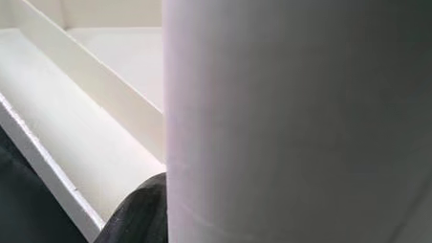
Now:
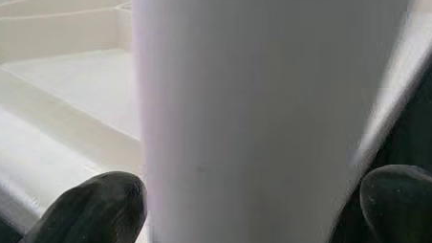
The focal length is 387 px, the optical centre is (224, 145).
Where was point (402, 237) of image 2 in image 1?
on the gripper
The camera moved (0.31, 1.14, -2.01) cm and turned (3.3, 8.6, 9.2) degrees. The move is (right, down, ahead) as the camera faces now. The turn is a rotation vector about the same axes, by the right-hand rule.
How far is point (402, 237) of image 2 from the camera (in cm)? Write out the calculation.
Same point in image 1: it moves with the camera, so can't triangulate
Depth: about 7.9 cm
